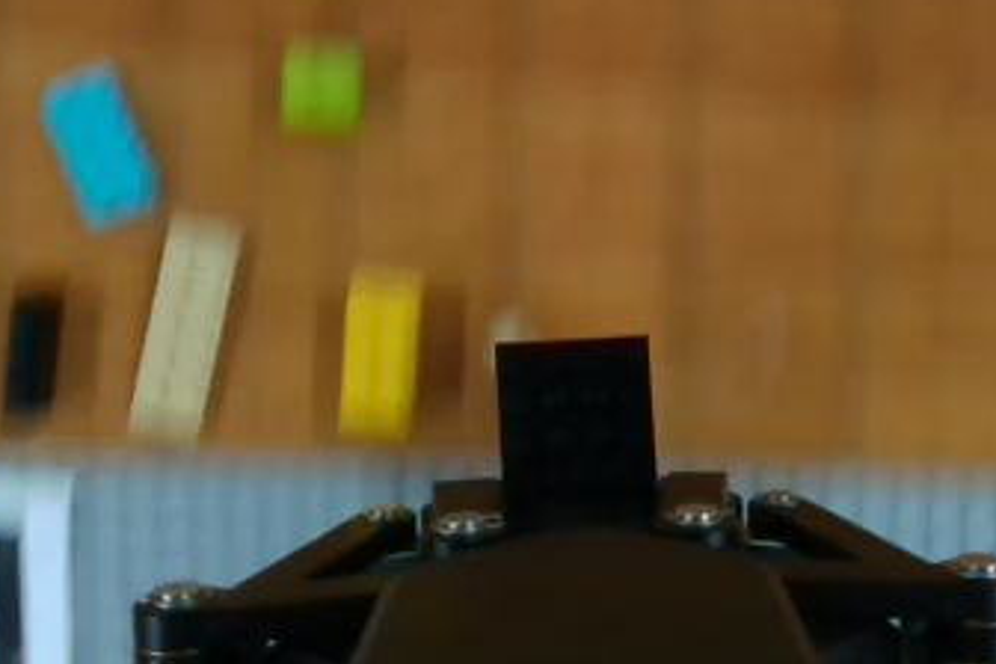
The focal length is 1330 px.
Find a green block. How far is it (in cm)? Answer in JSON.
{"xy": [324, 60], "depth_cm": 30.0}
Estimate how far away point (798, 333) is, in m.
0.30
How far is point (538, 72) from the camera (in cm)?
30.1
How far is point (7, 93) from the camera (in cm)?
30.5
